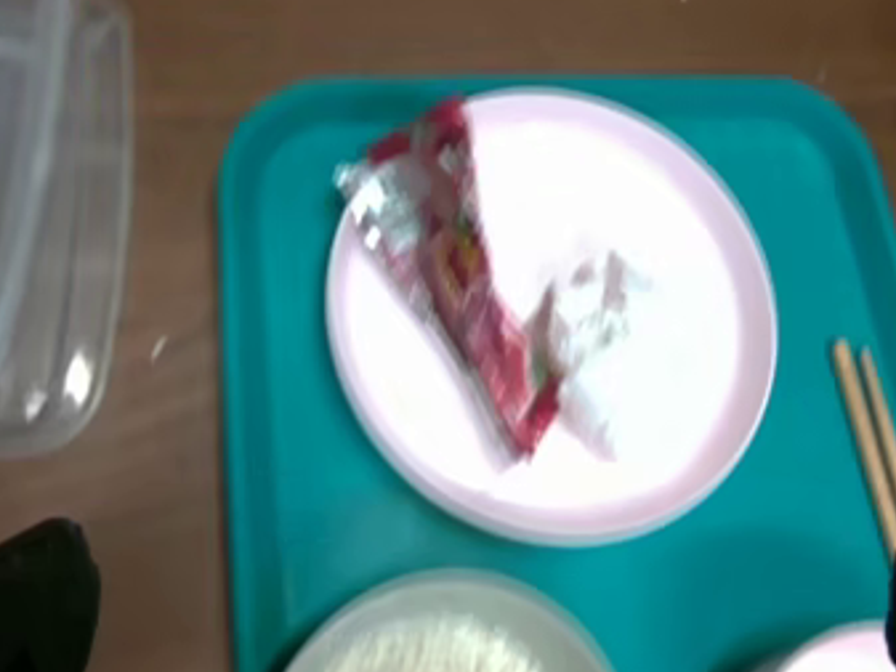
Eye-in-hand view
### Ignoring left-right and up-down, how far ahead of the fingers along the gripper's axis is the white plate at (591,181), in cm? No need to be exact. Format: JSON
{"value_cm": 29}

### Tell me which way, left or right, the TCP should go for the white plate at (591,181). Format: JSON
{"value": "right"}

